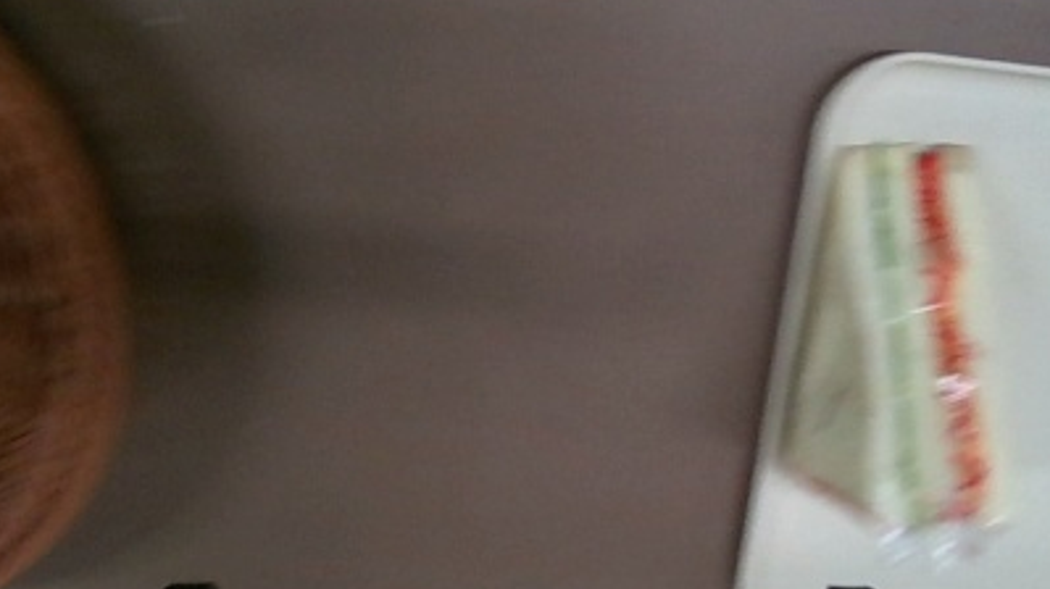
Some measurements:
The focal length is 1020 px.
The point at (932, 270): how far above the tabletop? 37 mm
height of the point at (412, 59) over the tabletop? 0 mm
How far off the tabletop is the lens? 390 mm
